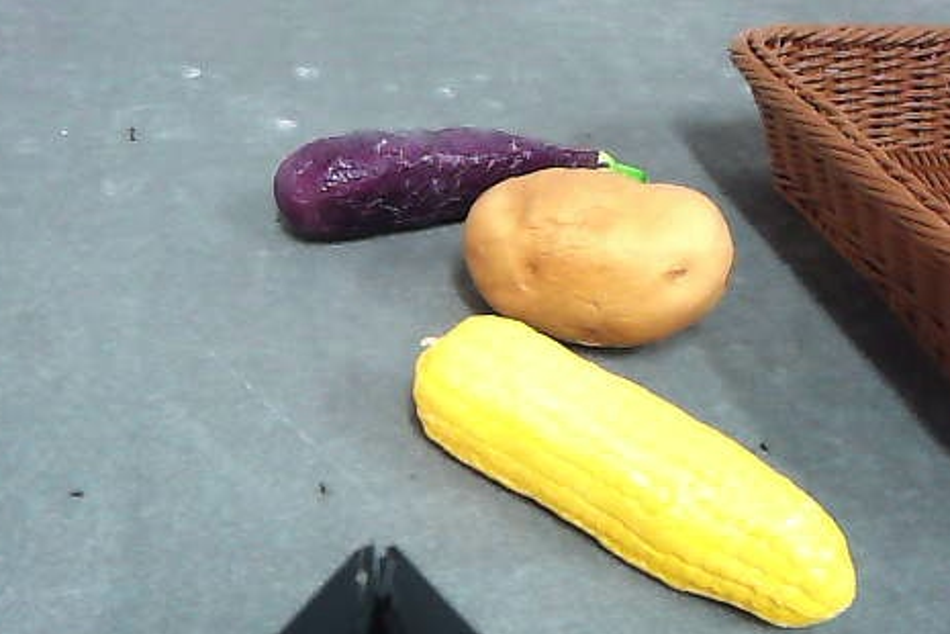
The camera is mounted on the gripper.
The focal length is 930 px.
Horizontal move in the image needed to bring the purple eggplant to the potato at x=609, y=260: right.
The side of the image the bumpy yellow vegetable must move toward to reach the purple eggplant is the left.
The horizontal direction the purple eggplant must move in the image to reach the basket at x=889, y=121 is right.
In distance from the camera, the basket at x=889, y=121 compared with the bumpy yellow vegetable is farther.
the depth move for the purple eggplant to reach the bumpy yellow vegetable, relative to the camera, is closer
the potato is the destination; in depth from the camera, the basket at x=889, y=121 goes closer
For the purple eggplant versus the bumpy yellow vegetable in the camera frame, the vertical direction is up.
